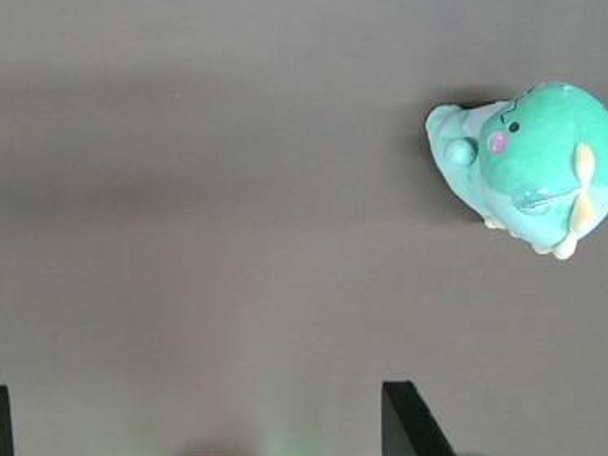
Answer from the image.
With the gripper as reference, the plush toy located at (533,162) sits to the right.
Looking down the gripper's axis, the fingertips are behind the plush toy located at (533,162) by 11.4 inches.
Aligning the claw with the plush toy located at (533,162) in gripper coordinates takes 8.9 inches to the right and 1.1 inches up.
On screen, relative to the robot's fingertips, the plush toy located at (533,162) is higher.
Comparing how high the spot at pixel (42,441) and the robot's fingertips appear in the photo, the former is lower.
